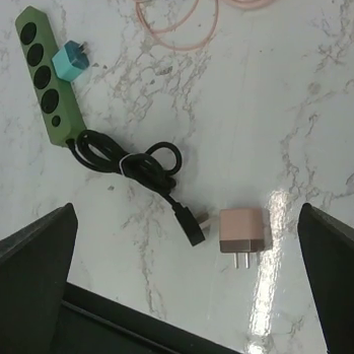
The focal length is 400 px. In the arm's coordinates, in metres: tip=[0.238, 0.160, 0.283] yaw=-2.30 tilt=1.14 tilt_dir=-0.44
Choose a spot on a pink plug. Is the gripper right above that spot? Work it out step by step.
Pink plug: at (245, 229)
Where the gripper would land: (338, 228)
Error right in the picture ≈ -0.084 m
Error up in the picture ≈ 0.000 m
Picture right, in the arm's axes = (cos(yaw), sin(yaw)) = (cos(-2.30), sin(-2.30)) = (-0.666, -0.746)
Picture up, in the arm's axes = (-sin(yaw), cos(yaw)) = (0.746, -0.666)
Move = error right × picture right + error up × picture up = -0.084 × (-0.666, -0.746) + 0.000 × (0.746, -0.666) = (0.056, 0.063) m
New position = tip + move = (0.238, 0.160) + (0.056, 0.063) = (0.294, 0.223) m
Length of the move = √(0.056² + 0.063²) = 0.084 m
Lined up (within 0.02 m)? 0.084 ≥ 0.02, so no
